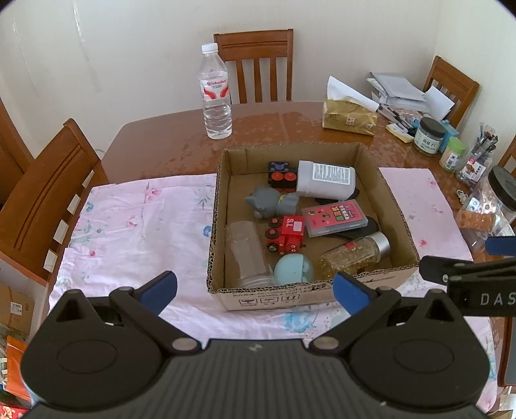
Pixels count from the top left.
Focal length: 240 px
Length of the straight line joining the cardboard box @ [242, 168] and the red toy train @ [283, 236]? ~168mm
Ignore everything else; how wide is the red toy train @ [283, 236]? ~47mm
Can you see whether the white bottle @ [213, 70] or the red toy train @ [283, 236] is farther from the camera? The white bottle
